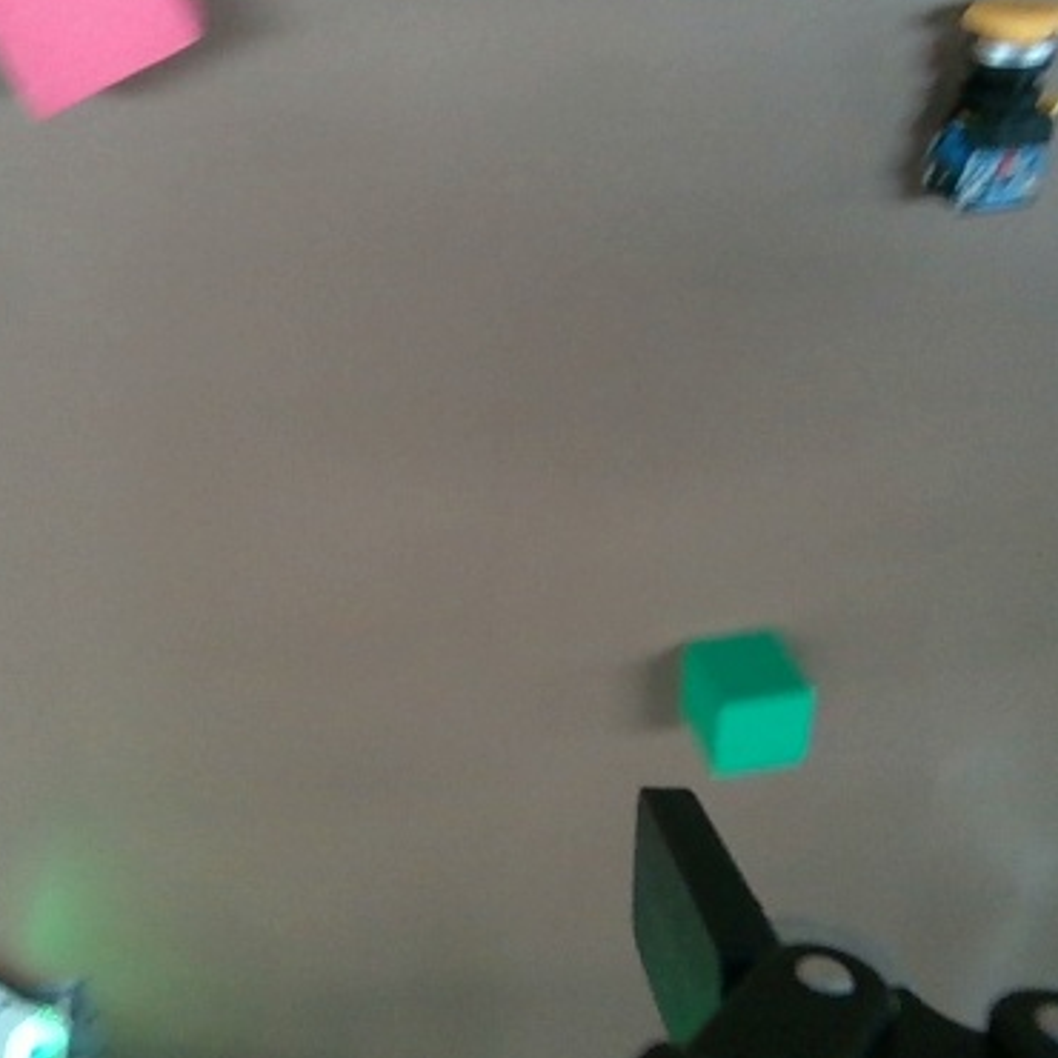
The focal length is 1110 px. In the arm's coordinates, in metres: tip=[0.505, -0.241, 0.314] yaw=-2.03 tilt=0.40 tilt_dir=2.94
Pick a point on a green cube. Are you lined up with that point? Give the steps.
Green cube: at (750, 701)
Going straight down, the gripper lands at: (265, 223)
Offset right in the picture ~ 0.221 m
Offset up in the picture ~ -0.242 m
Picture right, in the arm's axes = (cos(yaw), sin(yaw)) = (cos(-2.03), sin(-2.03)) = (-0.443, -0.896)
Picture up, in the arm's axes = (-sin(yaw), cos(yaw)) = (0.896, -0.443)
Move = offset right * picture right + offset up * picture up = 0.221 * (-0.443, -0.896) + (-0.242) * (0.896, -0.443) = (-0.315, -0.091) m
Goal = tip + move = (0.505, -0.241) + (-0.315, -0.091) = (0.190, -0.332) m
Length of the move = sqrt((-0.315)**2 + (-0.091)**2) = 0.328 m
Lined up (within 0.02 m)? 0.328 >= 0.02, so no
